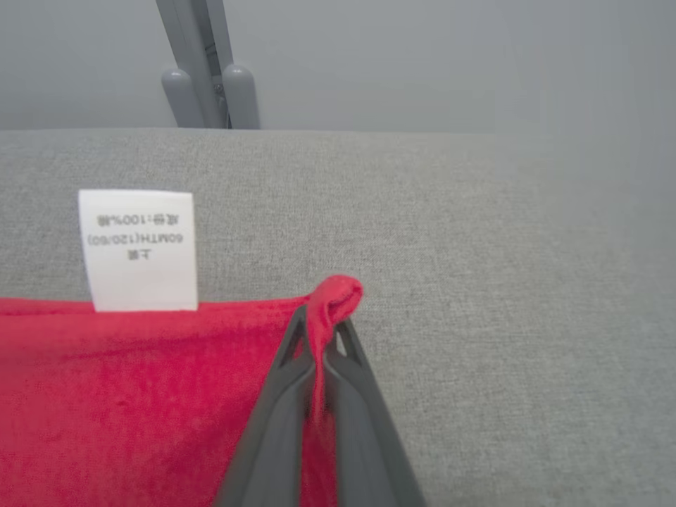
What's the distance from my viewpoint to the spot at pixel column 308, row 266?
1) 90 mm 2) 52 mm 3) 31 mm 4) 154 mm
4)
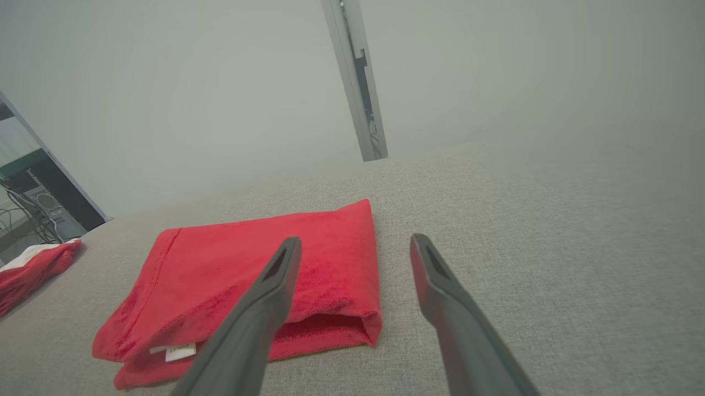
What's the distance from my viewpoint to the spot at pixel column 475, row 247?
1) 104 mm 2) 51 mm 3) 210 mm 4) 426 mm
3)
